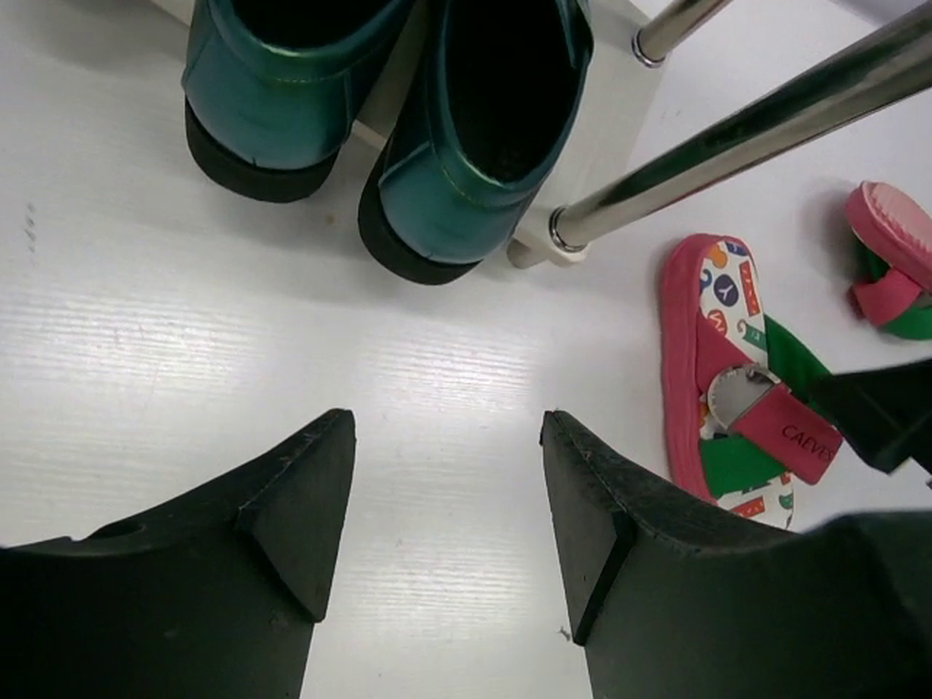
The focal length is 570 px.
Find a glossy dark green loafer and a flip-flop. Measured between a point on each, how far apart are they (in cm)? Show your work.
Glossy dark green loafer: at (490, 109), depth ≈ 25.5 cm
Flip-flop: at (891, 226), depth ≈ 48.7 cm
Gap across the image ≈ 35.5 cm
Depth gap = 48.7 − 25.5 = 23.2 cm
Distance = √(gap across the image² + depth gap²) = √(35.5² + 23.2²) = 42.4 cm
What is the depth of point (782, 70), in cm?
55.4
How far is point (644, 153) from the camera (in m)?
0.477
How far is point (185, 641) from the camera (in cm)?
6.4
